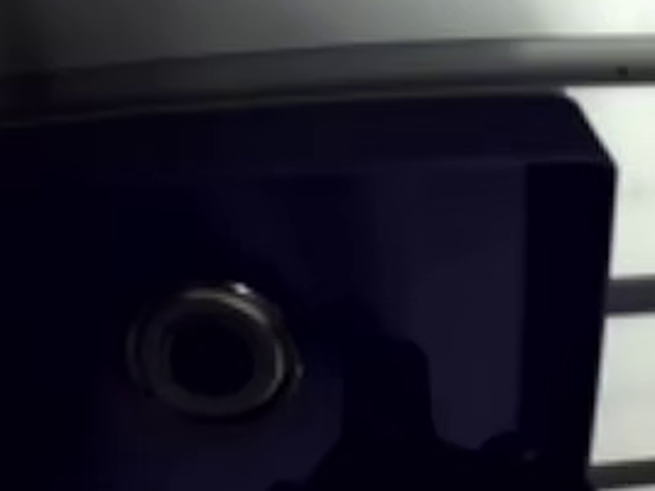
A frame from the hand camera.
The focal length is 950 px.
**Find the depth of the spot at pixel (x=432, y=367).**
18.4 centimeters.

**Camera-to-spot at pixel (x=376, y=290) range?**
17.7 centimeters.

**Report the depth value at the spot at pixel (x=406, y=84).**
16.7 centimeters.

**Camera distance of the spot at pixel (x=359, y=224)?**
17.1 centimeters.

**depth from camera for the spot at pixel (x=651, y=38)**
15.8 centimeters.

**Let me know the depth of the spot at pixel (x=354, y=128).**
15.4 centimeters.

